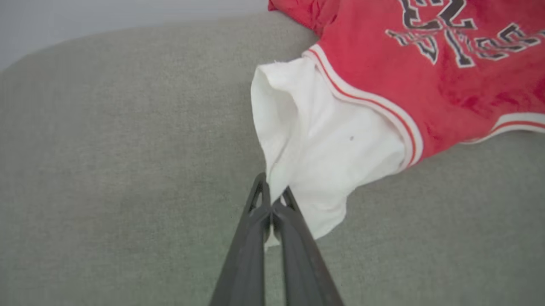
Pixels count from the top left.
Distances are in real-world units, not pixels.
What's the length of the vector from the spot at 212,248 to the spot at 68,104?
Straight line: 8.2 in.
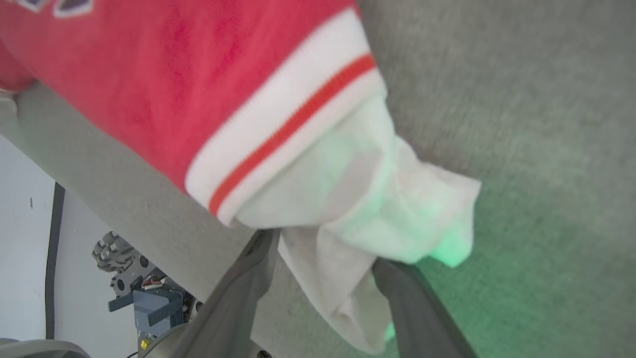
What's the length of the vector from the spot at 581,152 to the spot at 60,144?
Straight line: 12.5 in.
